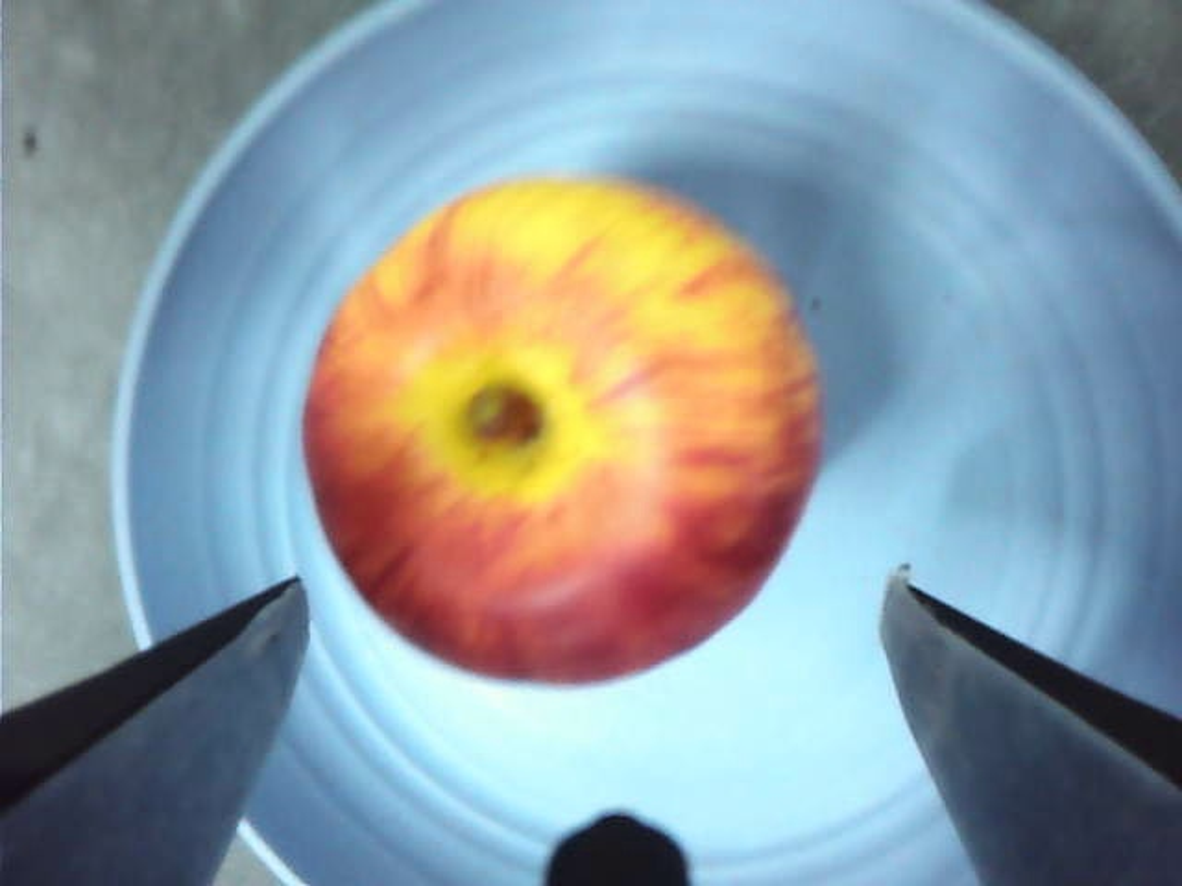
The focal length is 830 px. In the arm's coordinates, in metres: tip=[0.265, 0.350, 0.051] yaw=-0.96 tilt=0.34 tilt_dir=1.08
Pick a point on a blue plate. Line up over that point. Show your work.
Blue plate: pixel (970, 229)
Where the gripper would land: (605, 601)
Gap right in the picture ≈ 0.057 m
Gap up in the picture ≈ 0.061 m
Picture right, in the arm's axes = (cos(yaw), sin(yaw)) = (cos(-0.96), sin(-0.96)) = (0.574, -0.819)
Picture up, in the arm's axes = (-sin(yaw), cos(yaw)) = (0.819, 0.574)
Move = gap right · picture right + gap up · picture up = 0.057 · (0.574, -0.819) + 0.061 · (0.819, 0.574) = (0.083, -0.012) m
Target = tip + move = (0.265, 0.350) + (0.083, -0.012) = (0.348, 0.338) m
Distance to move = √(0.083² + (-0.012)²) = 0.084 m
Already lined up (within 0.02 m)? 0.084 ≥ 0.02, so no
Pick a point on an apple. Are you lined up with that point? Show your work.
Apple: pixel (564, 407)
Where the gripper would land: (605, 601)
Gap right in the picture ≈ 0.000 m
Gap up in the picture ≈ 0.033 m
Picture right, in the arm's axes = (cos(yaw), sin(yaw)) = (cos(-0.96), sin(-0.96)) = (0.574, -0.819)
Picture up, in the arm's axes = (-sin(yaw), cos(yaw)) = (0.819, 0.574)
Move = gap right · picture right + gap up · picture up = 0.000 · (0.574, -0.819) + 0.033 · (0.819, 0.574) = (0.027, 0.019) m
Target = tip + move = (0.265, 0.350) + (0.027, 0.019) = (0.292, 0.369) m
Distance to move = √(0.027² + 0.019²) = 0.033 m
Lined up (within 0.02 m)? 0.033 ≥ 0.02, so no
